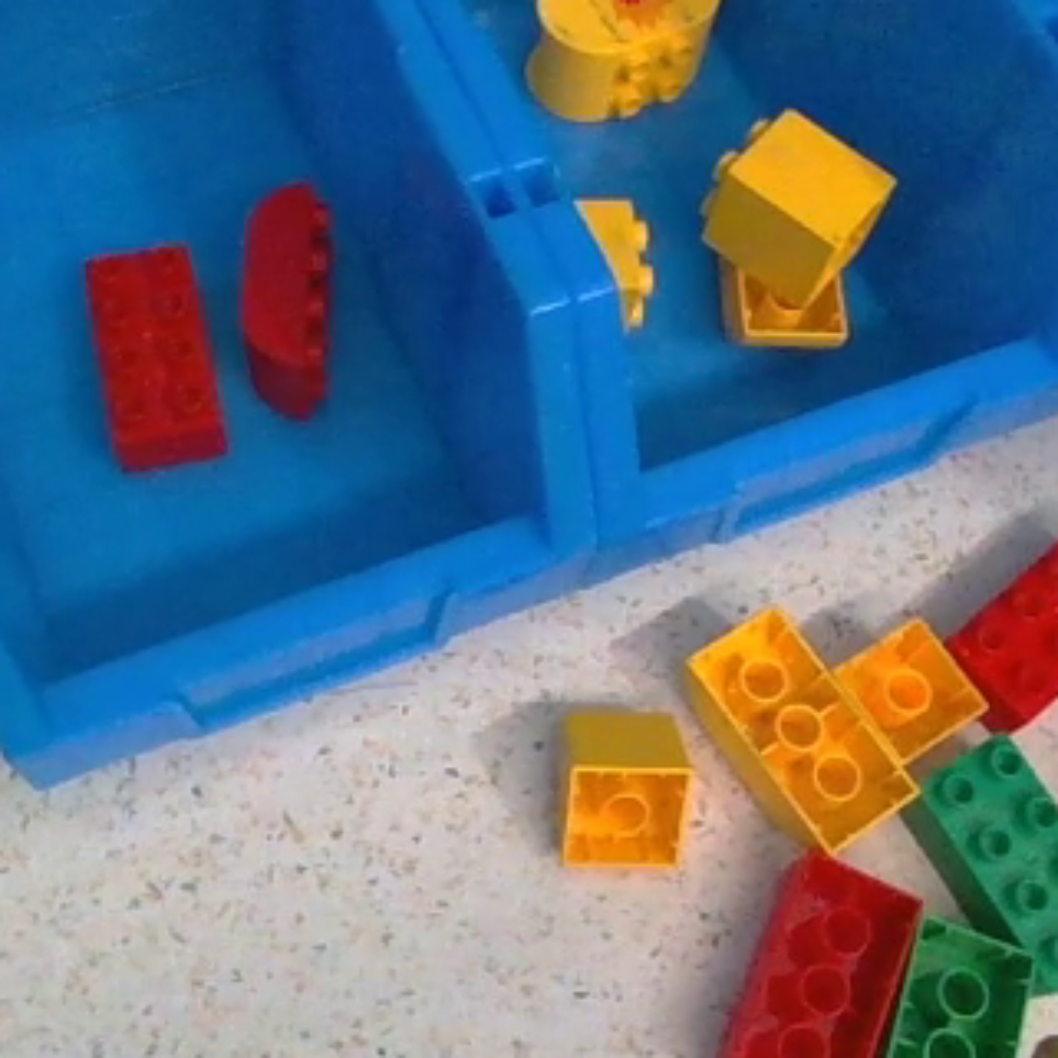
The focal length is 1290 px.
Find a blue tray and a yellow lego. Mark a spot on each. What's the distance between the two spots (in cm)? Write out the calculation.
Blue tray: at (34, 57), depth ~ 39.5 cm
Yellow lego: at (627, 11), depth ~ 41.2 cm
Difference in the image plane ~ 18.7 cm
Depth difference = 41.2 - 39.5 = 1.7 cm
Straight-line distance = sqrt(difference in the image plane**2 + depth difference**2) = sqrt(18.7**2 + 1.7**2) = 18.8 cm
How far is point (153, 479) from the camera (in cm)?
37.9
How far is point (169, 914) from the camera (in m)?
0.339
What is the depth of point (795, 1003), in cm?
32.0
